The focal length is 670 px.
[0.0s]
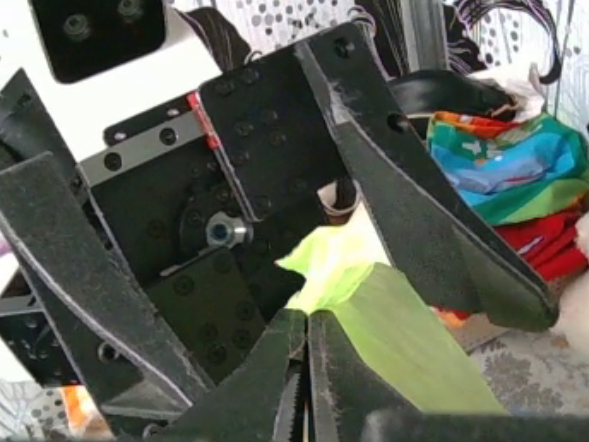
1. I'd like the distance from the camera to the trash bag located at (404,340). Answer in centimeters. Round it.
17 cm
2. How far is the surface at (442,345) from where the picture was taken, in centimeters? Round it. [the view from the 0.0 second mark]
17 cm
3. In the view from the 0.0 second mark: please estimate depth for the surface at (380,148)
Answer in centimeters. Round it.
18 cm
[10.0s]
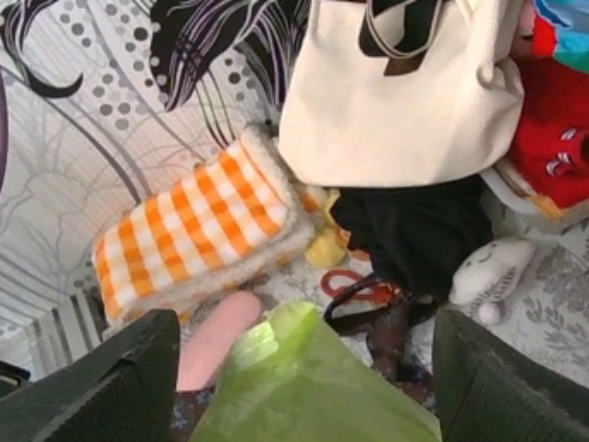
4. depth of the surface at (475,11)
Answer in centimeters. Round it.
60 cm
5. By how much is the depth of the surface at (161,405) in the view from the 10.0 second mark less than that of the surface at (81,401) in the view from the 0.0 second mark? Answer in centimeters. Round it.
68 cm
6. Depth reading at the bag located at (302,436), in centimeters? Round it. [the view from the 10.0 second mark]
11 cm
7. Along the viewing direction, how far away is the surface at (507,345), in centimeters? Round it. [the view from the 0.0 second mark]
83 cm
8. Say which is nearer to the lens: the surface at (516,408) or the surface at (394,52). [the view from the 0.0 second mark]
the surface at (516,408)
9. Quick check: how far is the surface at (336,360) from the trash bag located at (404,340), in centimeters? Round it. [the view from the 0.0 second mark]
6 cm
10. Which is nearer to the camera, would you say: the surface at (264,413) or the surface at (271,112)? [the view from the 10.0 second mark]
the surface at (264,413)
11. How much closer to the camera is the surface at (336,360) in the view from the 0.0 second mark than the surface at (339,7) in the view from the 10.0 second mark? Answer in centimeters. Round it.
62 cm
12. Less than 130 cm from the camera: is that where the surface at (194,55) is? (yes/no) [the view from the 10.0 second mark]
yes
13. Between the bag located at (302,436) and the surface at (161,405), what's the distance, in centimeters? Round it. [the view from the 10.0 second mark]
3 cm
